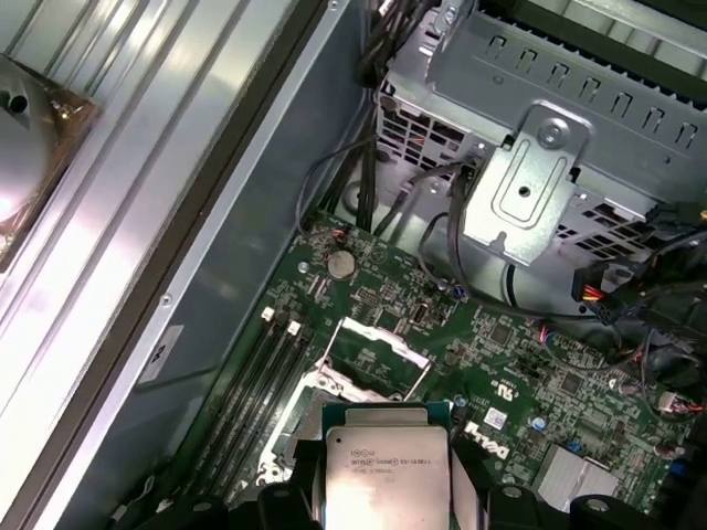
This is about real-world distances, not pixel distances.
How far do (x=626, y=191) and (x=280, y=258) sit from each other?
221 mm

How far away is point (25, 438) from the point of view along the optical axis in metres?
0.34

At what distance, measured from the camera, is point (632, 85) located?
239 mm

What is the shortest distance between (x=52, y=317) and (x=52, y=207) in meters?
0.09

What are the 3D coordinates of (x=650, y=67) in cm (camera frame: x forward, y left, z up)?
(24.0, -16.5, 11.3)

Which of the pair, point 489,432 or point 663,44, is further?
point 663,44

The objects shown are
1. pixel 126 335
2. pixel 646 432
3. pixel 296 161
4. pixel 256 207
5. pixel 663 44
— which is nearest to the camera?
pixel 126 335

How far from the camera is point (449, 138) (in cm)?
26.3

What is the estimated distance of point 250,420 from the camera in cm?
30.8

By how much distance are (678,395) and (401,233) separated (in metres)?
0.22

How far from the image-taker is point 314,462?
5.38 inches

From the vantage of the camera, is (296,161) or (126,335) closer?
(126,335)

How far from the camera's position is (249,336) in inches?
12.38

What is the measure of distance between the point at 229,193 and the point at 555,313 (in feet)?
0.84

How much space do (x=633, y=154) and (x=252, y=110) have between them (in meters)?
0.20

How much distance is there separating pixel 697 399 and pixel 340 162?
11.89 inches

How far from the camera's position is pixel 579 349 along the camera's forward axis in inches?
12.00

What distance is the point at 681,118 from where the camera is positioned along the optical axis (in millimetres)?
236

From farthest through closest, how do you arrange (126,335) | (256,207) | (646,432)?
(646,432) → (256,207) → (126,335)

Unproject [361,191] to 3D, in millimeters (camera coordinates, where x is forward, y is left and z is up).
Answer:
(332, -8, 60)

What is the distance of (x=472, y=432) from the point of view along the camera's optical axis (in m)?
0.28

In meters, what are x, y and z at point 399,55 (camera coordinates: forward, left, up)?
(0.248, -0.027, 0.123)

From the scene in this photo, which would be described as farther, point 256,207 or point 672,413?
point 672,413
